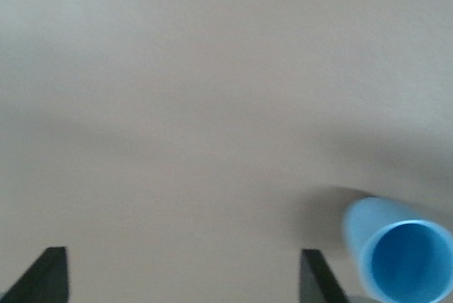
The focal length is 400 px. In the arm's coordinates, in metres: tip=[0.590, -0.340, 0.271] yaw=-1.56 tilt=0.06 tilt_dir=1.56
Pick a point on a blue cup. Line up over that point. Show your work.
Blue cup: at (406, 254)
Going straight down, the gripper lands at: (215, 157)
Gap right in the image ≈ 0.181 m
Gap up in the image ≈ -0.087 m
Image right, in the arm's axes = (cos(yaw), sin(yaw)) = (cos(-1.56), sin(-1.56)) = (0.011, -1.000)
Image up, in the arm's axes = (-sin(yaw), cos(yaw)) = (1.000, 0.011)
Move = gap right * image right + gap up * image up = 0.181 * (0.011, -1.000) + (-0.087) * (1.000, 0.011) = (-0.085, -0.182) m
New position = tip + move = (0.590, -0.340) + (-0.085, -0.182) = (0.505, -0.522) m
Distance to move = sqrt((-0.085)^2 + (-0.182)^2) = 0.201 m
Lined up before the move (within 0.02 m)? 0.201 >= 0.02, so no
